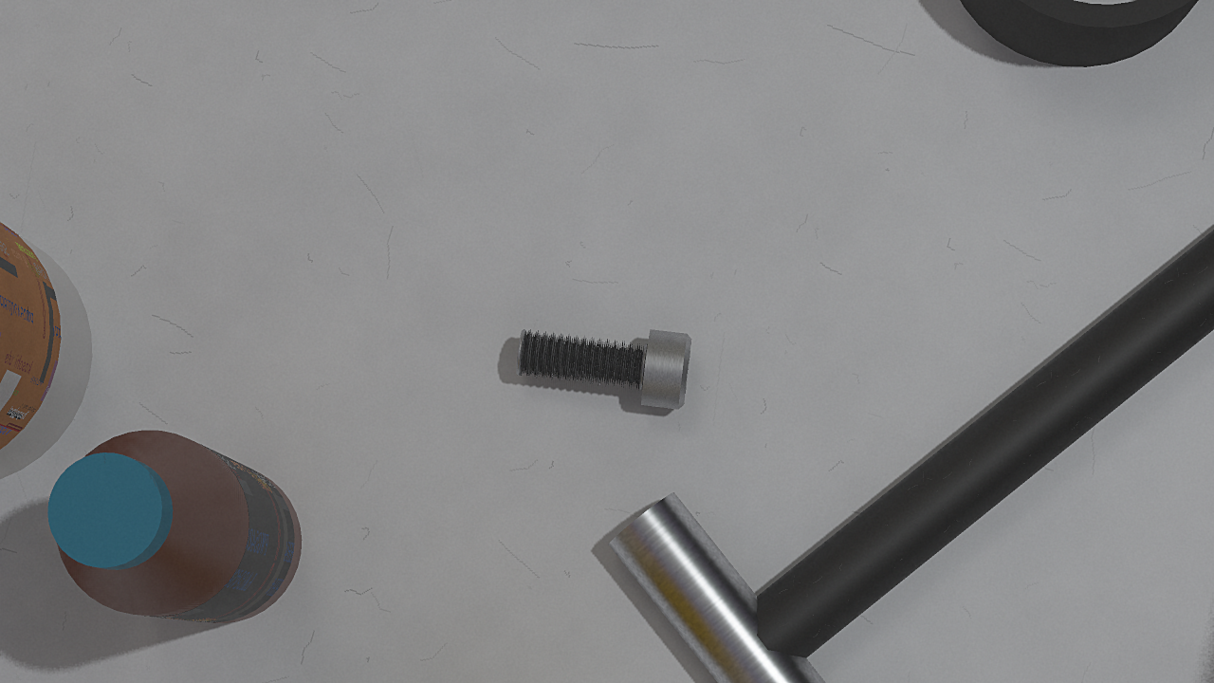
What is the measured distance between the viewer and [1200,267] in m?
0.74

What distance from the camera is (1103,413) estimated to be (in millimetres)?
736

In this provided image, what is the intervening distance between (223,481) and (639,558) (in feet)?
0.48

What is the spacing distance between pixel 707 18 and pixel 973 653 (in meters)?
0.23

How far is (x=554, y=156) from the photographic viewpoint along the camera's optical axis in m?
0.77

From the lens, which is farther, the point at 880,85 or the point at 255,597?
the point at 880,85

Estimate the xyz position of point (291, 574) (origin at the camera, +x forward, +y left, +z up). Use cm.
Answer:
(74.9, 10.3, -7.6)

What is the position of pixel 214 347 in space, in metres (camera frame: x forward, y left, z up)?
(0.767, 0.130, -0.002)

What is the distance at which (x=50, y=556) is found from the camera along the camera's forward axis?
75.8 cm

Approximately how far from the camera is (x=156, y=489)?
1.970ft

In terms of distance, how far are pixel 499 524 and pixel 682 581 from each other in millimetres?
68

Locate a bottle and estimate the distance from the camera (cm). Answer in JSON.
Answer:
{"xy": [174, 530], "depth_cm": 61.9}

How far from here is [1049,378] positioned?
735mm

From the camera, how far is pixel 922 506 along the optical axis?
727 millimetres

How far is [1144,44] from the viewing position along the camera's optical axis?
2.488ft

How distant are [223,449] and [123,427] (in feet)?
0.11

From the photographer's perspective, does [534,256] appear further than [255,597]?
Yes

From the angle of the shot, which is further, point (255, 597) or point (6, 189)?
point (6, 189)
